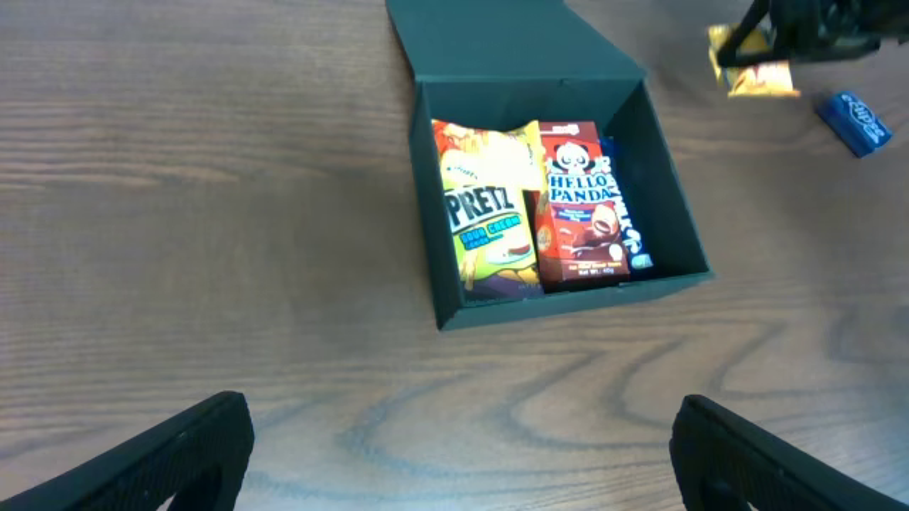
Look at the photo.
Which of left or right would make the claim 'the small yellow packet at (764, 78) isn't on the gripper's ___' the truth, judging by the camera view? Answer: Left
Scanning the gripper left-to-right across the camera view, does it line up with the small yellow packet at (764, 78) before or after crossing where it is now? Answer: After
